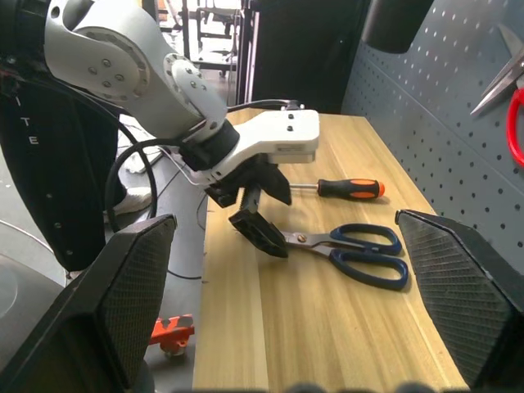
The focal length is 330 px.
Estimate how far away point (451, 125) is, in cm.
36.6
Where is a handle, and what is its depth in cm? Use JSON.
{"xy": [339, 257], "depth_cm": 30.9}
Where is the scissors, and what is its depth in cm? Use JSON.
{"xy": [368, 251], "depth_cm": 32.2}
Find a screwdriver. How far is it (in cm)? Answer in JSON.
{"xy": [350, 188], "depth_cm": 38.8}
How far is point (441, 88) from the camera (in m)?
0.38
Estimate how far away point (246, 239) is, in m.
0.33
